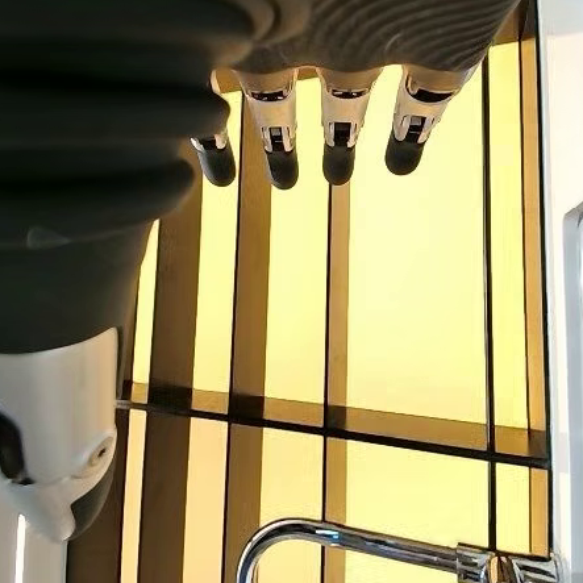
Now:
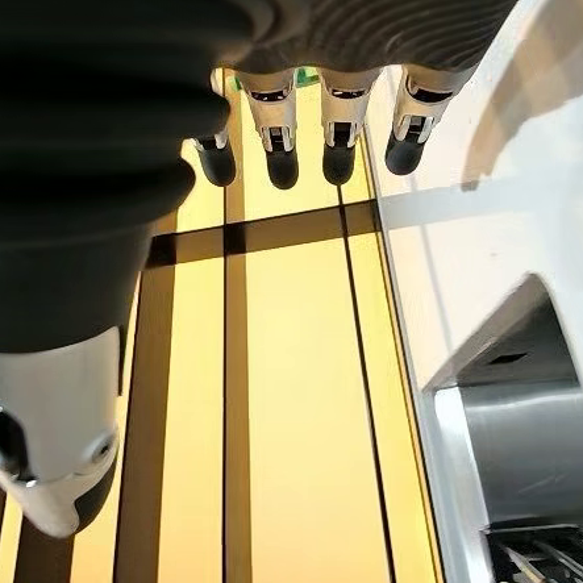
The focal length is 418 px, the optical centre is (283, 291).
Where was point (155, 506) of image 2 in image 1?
[261, 316]
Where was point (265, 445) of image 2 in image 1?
[366, 273]
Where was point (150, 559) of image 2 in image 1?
[257, 358]
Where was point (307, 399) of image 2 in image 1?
[416, 232]
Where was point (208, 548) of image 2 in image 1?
[307, 355]
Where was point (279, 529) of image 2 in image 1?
[374, 348]
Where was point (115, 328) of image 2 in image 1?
on the gripper
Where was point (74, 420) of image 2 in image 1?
on the gripper
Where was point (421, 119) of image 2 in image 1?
on the gripper
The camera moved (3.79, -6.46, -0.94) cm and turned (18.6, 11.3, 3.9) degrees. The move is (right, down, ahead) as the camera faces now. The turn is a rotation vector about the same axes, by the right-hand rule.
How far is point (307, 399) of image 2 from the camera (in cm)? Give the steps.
In image 1: (416, 232)
Lens distortion: small
With the camera's turn undone = (416, 232) rotated by (-18.6, -11.3, -3.9) degrees = (330, 363)
Shift in y = 363 - 399 = -36 px
Pixels from centre = 363 - 291 = 72 px
Depth = (focal length × move down - pixels from centre × move ahead) / shift = (418 × (-6.46) - 72 × (-0.94)) / (-36) = (-2700.28 - (-67.68)) / (-36) = -2632.6 / (-36) = 73.1 cm
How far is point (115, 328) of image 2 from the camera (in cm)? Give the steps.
In image 1: it moves with the camera, so can't triangulate
Depth by eye ≈ 6.7 cm
